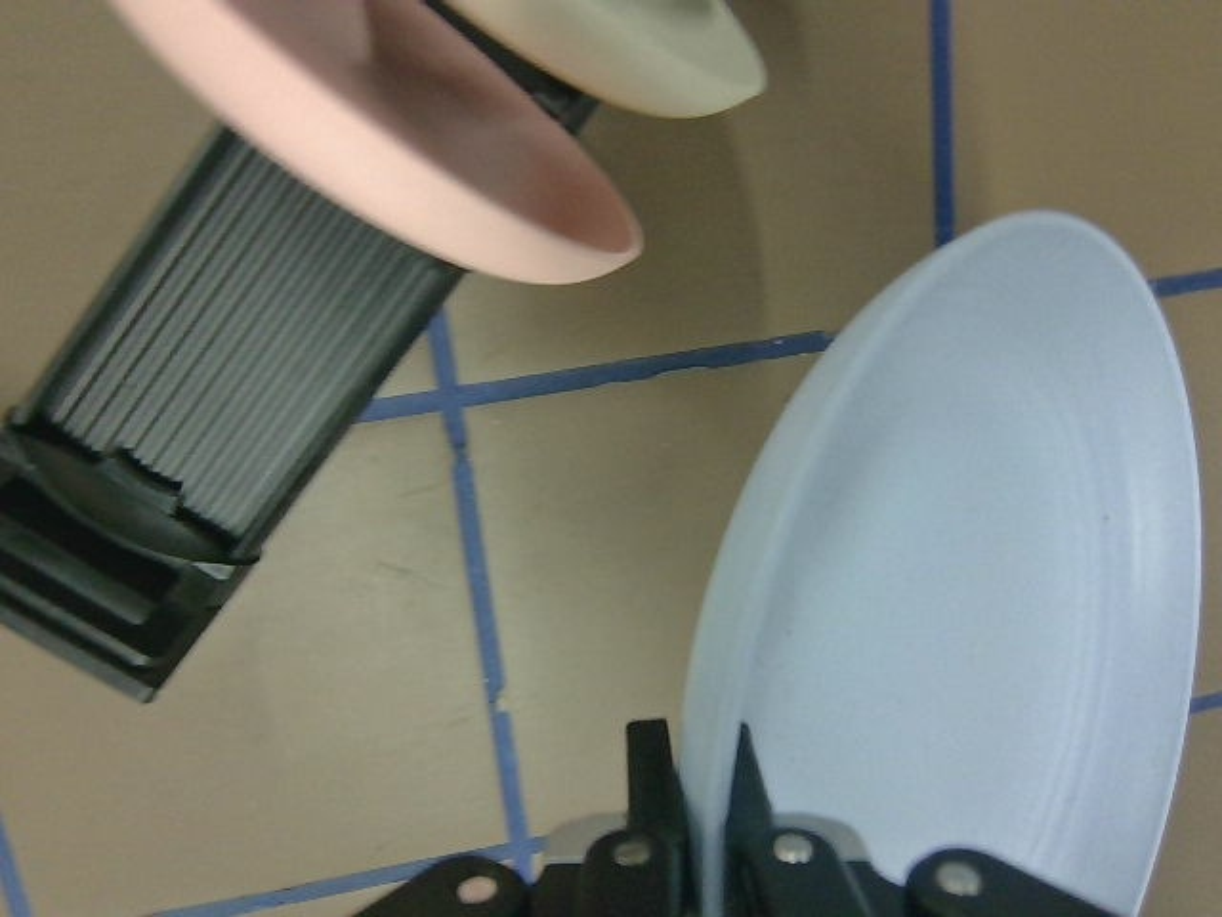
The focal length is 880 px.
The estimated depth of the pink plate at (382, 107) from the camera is 18.1 centimetres.
